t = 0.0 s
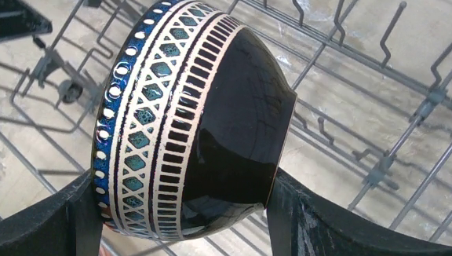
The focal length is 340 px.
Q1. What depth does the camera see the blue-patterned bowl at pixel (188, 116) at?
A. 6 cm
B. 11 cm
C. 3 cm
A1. B.

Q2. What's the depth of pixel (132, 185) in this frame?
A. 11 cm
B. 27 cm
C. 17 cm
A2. A.

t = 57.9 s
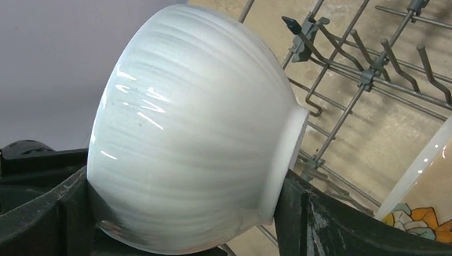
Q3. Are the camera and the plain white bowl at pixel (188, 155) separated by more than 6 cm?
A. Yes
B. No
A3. A.

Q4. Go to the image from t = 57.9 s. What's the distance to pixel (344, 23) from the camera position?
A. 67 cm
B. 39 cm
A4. B.

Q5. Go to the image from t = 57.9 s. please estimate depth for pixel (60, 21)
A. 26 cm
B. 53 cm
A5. B.

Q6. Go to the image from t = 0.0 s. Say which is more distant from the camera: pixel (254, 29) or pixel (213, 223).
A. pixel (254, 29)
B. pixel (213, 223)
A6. A.

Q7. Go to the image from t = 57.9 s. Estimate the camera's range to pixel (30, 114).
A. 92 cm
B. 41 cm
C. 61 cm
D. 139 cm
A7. C.

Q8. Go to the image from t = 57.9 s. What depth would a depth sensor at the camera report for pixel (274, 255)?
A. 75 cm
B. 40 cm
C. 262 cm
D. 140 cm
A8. B.

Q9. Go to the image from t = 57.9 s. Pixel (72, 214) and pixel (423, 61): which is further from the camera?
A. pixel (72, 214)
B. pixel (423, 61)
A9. B.

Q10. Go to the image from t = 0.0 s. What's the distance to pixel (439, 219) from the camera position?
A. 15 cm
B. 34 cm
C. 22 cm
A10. B.

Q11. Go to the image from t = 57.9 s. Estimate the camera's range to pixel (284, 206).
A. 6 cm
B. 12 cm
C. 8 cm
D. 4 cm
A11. B.

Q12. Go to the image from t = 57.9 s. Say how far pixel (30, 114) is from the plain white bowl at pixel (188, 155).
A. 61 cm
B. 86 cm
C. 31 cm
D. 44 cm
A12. A.

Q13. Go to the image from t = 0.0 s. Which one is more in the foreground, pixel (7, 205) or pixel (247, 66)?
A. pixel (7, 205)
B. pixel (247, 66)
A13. B.

